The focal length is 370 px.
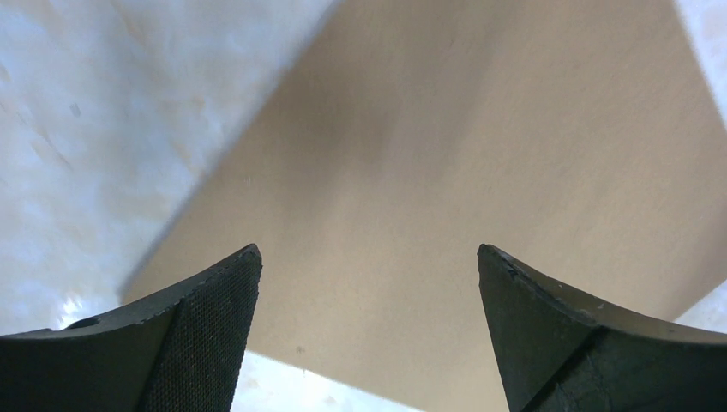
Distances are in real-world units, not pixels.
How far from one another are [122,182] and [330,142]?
3.87 inches

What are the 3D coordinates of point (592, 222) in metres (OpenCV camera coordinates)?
(0.158, 0.012, 0.260)

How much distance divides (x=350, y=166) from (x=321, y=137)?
0.85 inches

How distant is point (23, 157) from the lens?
0.155 m

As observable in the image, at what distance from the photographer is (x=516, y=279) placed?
11.0 centimetres

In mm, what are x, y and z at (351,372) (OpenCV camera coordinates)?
(-13, 122, 271)

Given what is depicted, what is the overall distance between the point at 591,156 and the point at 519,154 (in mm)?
55

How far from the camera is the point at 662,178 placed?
257 millimetres

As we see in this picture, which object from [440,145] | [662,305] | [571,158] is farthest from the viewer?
[662,305]

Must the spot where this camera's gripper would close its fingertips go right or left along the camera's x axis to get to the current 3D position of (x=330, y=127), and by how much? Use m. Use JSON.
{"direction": "left", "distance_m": 0.019}

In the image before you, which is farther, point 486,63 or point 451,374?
point 451,374

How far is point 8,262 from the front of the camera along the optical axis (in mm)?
173

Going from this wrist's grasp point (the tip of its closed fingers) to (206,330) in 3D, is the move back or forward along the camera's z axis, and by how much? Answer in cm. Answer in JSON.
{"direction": "back", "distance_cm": 5.2}

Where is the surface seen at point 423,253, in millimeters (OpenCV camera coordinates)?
(34, 30, 234)

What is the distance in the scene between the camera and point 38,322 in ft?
0.629

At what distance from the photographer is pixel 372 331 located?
0.842 feet

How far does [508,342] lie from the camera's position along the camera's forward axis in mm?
115

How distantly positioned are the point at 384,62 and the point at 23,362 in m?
0.162

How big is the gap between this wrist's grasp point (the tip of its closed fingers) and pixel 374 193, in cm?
6.2

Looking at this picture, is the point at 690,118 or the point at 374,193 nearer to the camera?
the point at 374,193

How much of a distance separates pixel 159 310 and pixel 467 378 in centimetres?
29.3

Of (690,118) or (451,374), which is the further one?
(451,374)

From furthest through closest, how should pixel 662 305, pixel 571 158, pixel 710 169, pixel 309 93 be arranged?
pixel 662 305 > pixel 710 169 > pixel 571 158 > pixel 309 93

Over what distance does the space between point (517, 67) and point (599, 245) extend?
16.3cm

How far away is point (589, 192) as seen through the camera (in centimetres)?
24.5

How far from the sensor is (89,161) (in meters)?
0.162

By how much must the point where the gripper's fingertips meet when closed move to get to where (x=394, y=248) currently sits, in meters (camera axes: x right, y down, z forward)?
(0.015, 0.007, 0.078)
